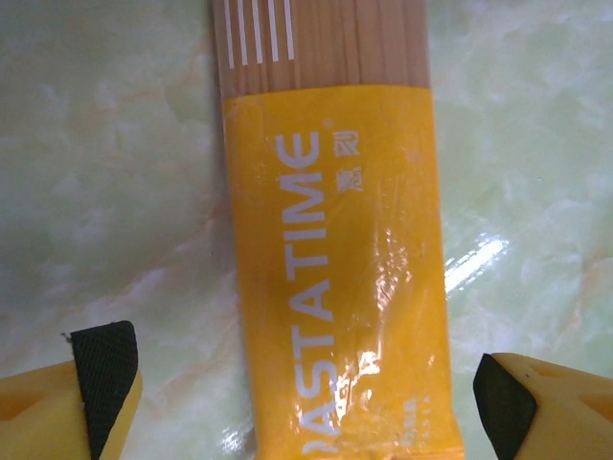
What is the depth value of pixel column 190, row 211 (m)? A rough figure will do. 0.15 m
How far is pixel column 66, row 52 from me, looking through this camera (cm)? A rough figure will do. 14 cm
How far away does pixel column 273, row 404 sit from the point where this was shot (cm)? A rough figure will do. 14 cm
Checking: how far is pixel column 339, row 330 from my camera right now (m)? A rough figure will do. 0.14 m
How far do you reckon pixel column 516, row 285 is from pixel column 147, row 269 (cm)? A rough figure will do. 17 cm
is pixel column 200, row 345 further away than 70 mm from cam yes
